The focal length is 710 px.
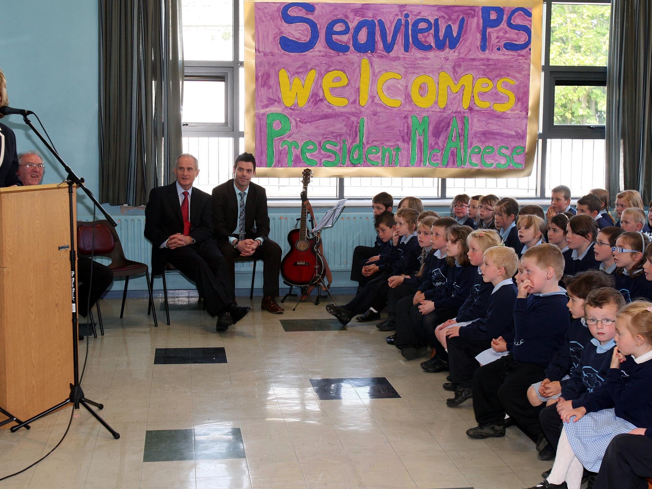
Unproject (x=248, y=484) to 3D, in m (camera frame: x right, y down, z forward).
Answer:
(-0.29, 0.90, 2.68)

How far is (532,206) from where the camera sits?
5.07 meters

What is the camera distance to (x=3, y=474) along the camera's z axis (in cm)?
273

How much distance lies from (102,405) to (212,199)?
2500 mm

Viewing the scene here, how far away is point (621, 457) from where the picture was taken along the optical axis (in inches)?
87.1

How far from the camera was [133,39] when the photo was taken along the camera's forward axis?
5.97 m

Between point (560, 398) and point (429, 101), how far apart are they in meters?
4.38

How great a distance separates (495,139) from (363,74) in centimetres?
140

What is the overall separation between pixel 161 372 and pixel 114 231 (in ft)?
6.22

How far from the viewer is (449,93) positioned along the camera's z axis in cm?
662

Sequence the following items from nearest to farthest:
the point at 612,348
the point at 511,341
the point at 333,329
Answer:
the point at 612,348 → the point at 511,341 → the point at 333,329

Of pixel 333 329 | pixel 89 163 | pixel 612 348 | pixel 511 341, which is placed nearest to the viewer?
pixel 612 348

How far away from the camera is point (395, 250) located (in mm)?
5373

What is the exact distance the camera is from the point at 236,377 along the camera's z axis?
399cm

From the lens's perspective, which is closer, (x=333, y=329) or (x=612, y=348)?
(x=612, y=348)

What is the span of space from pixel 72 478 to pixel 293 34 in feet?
15.2

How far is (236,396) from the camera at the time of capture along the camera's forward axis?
3.69m

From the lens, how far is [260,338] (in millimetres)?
4857

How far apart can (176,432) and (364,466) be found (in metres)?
0.89

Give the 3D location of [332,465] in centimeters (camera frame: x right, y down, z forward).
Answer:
(3, 89, 286)

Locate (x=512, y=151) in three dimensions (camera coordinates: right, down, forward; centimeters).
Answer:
(178, -89, 680)

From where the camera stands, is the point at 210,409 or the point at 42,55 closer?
the point at 210,409
